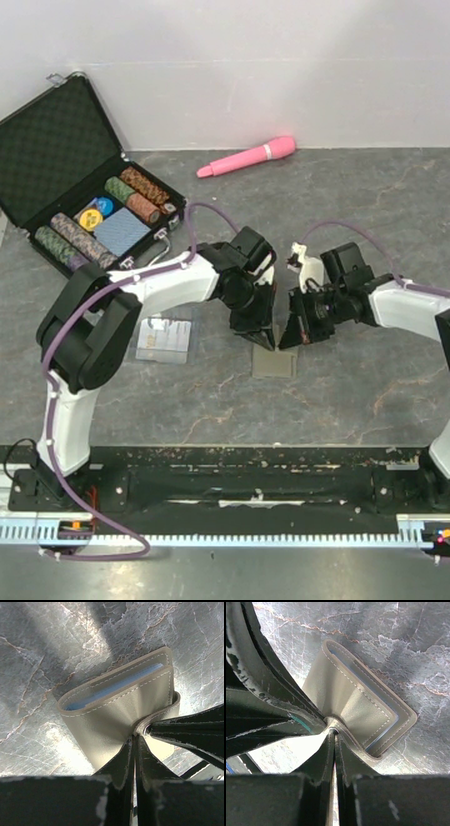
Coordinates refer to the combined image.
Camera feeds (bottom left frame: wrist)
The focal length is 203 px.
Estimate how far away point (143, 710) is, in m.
0.13
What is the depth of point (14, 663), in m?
0.09
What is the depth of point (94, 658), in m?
0.11
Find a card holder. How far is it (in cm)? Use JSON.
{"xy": [114, 710], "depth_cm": 11.9}
